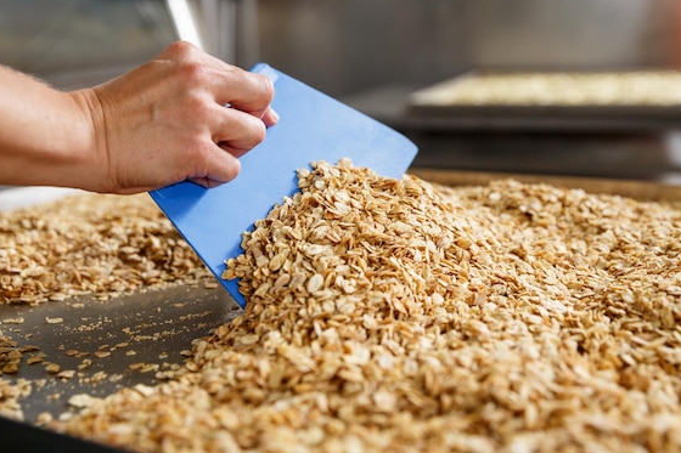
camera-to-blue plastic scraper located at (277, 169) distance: 807mm
